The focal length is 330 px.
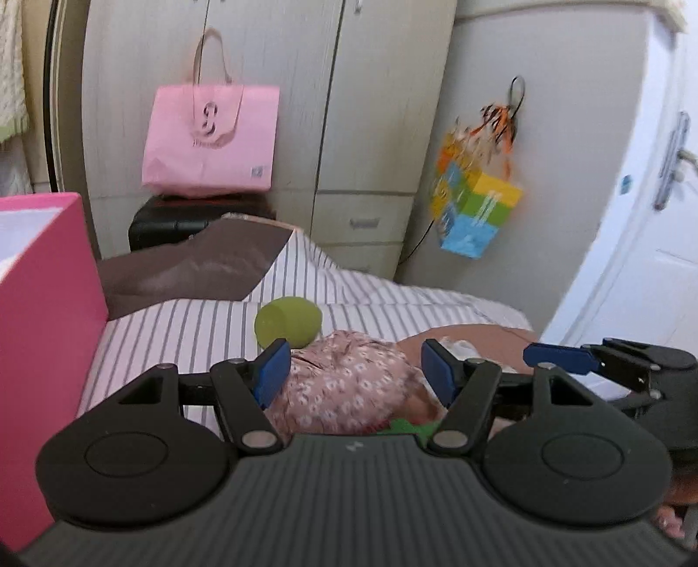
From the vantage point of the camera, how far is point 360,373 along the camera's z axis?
6.21 inches

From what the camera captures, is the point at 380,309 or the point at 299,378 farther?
the point at 380,309

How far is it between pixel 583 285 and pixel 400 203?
66.4 cm

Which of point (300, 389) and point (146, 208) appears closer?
point (300, 389)

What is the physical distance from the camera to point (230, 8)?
0.552 m

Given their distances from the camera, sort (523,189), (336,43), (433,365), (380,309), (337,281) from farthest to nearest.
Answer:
(336,43) > (523,189) > (337,281) > (380,309) > (433,365)

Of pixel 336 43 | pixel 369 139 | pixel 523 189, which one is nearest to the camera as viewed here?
pixel 523 189

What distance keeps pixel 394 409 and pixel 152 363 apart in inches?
6.51

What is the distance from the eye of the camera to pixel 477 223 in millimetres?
625

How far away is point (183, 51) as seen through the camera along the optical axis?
0.575 metres

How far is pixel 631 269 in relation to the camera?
49.2cm

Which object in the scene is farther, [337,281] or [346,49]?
[346,49]

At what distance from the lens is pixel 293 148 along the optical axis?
82.5 cm

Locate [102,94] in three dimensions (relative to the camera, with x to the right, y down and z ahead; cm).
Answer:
(-63.6, -44.7, 54.6)

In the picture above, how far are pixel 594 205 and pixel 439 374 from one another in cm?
51.0

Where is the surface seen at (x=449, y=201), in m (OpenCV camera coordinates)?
(0.211, -0.151, 0.682)

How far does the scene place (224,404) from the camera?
0.072 metres

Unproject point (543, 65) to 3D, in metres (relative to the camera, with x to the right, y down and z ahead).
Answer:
(0.403, -0.434, 0.496)

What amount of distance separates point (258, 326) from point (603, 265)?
58.9 centimetres

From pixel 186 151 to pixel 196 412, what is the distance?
2.077 feet

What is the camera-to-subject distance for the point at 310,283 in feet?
1.192

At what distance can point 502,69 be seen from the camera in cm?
62.3

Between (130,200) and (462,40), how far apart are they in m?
1.074
